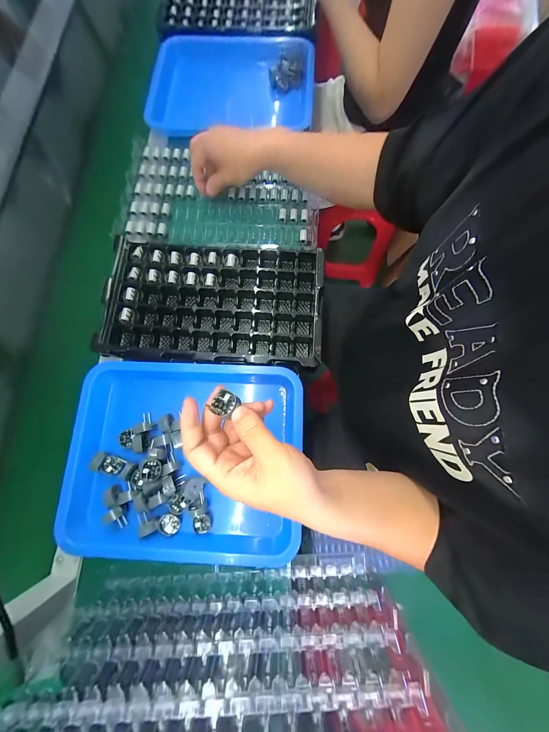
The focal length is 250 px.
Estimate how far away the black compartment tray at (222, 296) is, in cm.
41.4
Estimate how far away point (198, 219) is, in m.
0.45
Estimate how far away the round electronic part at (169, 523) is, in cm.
34.4
